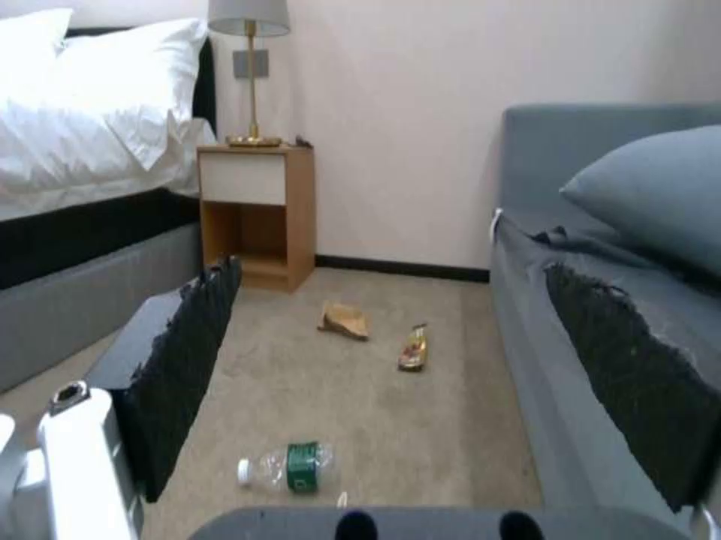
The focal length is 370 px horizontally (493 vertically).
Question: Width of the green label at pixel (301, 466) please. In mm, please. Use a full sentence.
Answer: For the green label at pixel (301, 466), the width is 55 millimetres.

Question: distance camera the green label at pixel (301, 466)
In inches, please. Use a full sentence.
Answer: The green label at pixel (301, 466) lies at roughly 26.4 inches from the camera.

